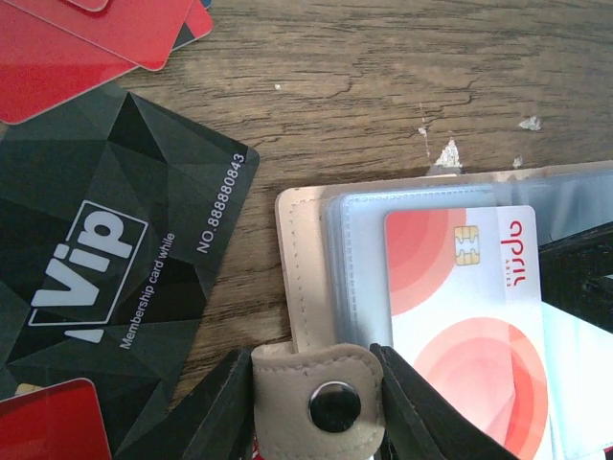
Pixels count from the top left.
1. Turn this photo upside down. Is the gripper then to the right or left of the black plastic VIP card @ <122, 194>?
Options: right | left
left
2. Dragging the black plastic VIP card @ <122, 194> to the right in the image: toward the centre or away from the centre?
Options: toward the centre | away from the centre
toward the centre
